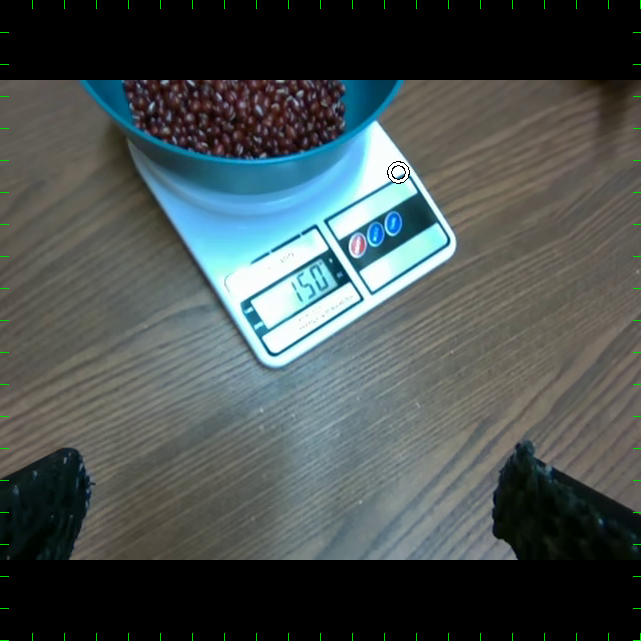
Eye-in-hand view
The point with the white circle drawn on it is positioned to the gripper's right.
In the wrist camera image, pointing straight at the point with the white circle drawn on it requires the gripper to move up.
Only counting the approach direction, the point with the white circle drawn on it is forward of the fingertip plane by 228 mm.
